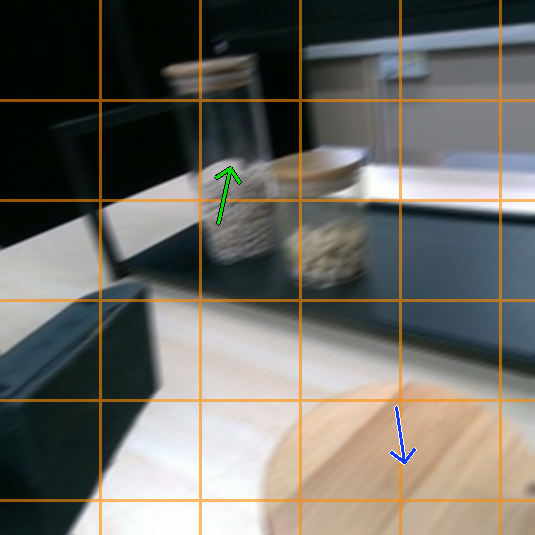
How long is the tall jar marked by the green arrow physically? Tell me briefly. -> I'd say 16.6 cm.
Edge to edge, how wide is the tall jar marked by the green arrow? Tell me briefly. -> My estimate is 6.5 cm.
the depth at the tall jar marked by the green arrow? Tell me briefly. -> 40.1 cm from the camera.
